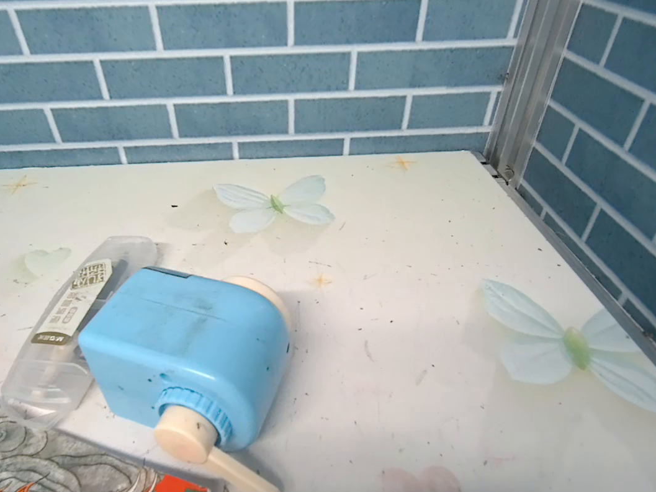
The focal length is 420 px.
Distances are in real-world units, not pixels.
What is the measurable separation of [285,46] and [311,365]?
1.030 feet

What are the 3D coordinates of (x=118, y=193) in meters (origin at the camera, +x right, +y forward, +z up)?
(-0.197, 0.380, 0.044)

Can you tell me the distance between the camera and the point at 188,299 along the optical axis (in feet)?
0.634

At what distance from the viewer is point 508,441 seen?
8.37 inches

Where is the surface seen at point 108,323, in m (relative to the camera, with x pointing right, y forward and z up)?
(-0.101, 0.180, -0.034)

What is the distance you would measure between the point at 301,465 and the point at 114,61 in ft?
1.300

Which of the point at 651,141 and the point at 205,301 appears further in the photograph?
the point at 651,141

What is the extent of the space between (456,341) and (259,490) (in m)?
0.146

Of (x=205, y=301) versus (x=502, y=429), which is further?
(x=502, y=429)

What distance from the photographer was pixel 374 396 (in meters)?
0.226

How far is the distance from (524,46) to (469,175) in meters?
0.140

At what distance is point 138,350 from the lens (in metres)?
0.171

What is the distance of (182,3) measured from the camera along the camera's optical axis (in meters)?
0.393

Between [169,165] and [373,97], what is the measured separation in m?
0.227

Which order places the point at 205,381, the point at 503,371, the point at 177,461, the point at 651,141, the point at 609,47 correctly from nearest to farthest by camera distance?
the point at 205,381 → the point at 177,461 → the point at 503,371 → the point at 651,141 → the point at 609,47

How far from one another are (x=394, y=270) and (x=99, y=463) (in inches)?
8.61

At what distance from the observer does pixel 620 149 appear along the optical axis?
39.0 cm

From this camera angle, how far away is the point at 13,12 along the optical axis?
1.223 ft

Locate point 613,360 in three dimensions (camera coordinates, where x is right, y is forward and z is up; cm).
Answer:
(16.5, 25.9, -6.4)

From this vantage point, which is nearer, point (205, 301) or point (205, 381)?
point (205, 381)

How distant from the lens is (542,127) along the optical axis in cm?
48.1

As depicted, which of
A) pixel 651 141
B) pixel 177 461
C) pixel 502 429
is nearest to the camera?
pixel 177 461

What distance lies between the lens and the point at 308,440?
0.664 ft
